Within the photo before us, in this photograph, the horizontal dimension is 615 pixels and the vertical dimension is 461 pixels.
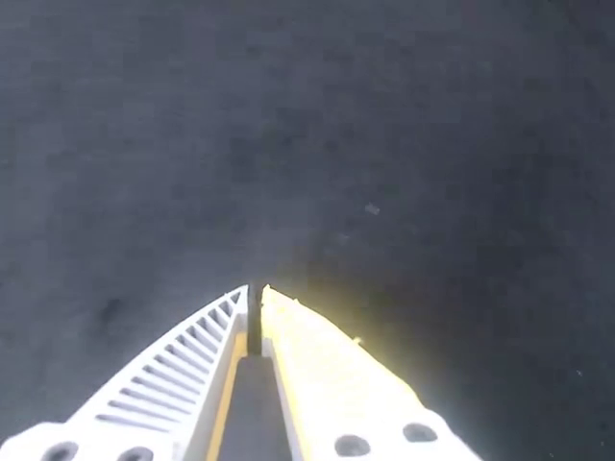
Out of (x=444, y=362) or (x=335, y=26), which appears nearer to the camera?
(x=444, y=362)

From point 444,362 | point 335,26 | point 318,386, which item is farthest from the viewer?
point 335,26

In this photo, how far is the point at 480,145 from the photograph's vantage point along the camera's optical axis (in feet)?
0.576

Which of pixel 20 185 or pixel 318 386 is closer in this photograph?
pixel 318 386

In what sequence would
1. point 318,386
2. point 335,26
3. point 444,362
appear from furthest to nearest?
point 335,26, point 444,362, point 318,386

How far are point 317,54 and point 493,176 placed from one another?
8.9 cm

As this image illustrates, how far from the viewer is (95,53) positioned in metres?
0.192

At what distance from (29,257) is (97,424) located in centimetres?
11.8

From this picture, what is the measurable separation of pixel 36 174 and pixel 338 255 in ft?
0.414

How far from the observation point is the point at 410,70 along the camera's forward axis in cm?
18.5

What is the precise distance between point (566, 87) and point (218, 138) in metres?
0.145

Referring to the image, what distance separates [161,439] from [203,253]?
0.101m

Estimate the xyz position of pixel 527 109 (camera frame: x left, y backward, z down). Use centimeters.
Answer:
(-9.4, -17.9, -4.7)

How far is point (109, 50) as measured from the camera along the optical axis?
0.192 meters

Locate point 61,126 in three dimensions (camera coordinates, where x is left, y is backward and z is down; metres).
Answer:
(0.099, -0.184, -0.041)

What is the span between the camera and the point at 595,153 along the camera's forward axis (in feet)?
0.569

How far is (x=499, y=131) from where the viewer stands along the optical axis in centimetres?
17.7

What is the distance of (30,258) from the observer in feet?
0.551

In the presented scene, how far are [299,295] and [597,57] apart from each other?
160mm

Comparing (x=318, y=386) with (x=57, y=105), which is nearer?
(x=318, y=386)

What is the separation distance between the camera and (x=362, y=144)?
178 millimetres

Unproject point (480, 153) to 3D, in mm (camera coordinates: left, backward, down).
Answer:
(-73, -175, -29)

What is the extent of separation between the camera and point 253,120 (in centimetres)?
18.2
